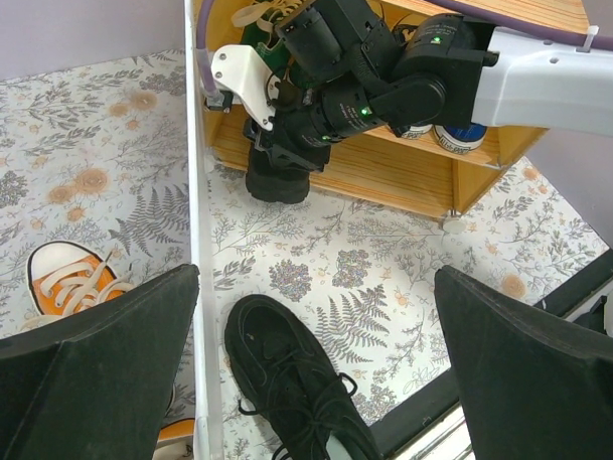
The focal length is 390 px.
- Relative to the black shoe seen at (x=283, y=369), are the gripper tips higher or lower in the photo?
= higher
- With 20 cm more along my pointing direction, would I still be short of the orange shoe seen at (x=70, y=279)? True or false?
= false
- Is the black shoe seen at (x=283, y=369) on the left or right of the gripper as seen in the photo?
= left
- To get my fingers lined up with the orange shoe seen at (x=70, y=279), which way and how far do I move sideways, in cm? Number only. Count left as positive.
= 28.0
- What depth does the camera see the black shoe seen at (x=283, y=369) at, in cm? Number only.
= 41.2
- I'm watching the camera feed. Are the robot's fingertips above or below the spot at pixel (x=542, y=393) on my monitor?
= above
